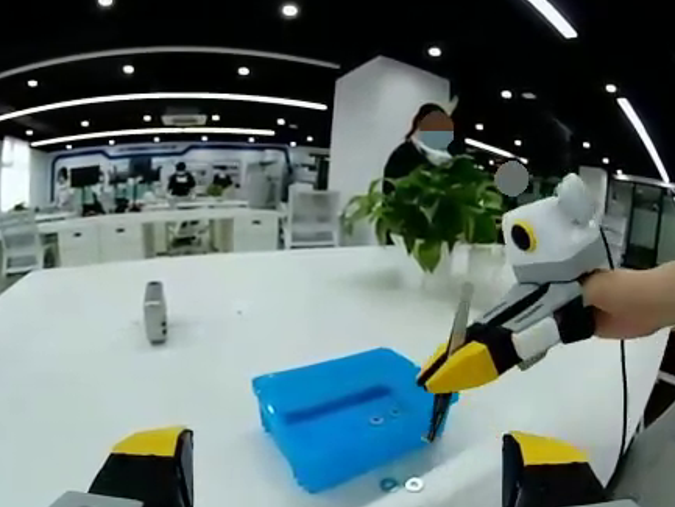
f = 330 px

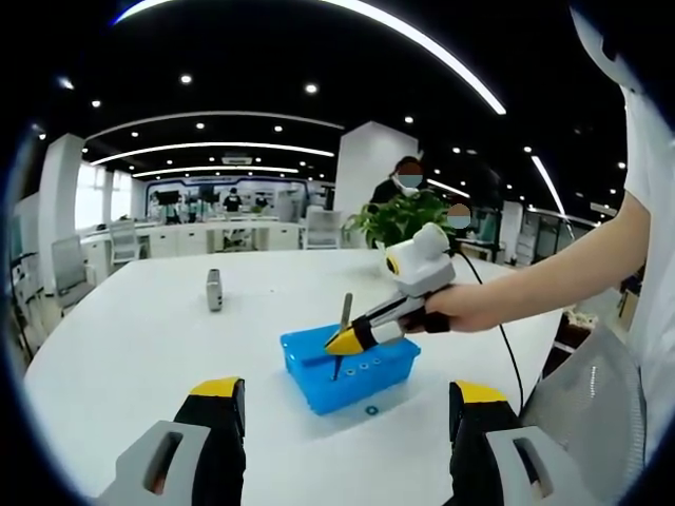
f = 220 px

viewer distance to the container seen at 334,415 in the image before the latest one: 0.31 meters
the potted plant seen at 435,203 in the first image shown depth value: 0.67 meters
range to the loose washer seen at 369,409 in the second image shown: 0.24 meters
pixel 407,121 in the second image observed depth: 2.77 meters
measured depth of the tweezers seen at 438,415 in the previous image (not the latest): 0.21 meters
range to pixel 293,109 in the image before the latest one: 4.77 meters
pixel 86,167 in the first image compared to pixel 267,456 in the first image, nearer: Pixel 267,456 in the first image
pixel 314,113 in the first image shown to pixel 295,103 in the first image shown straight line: 0.35 meters
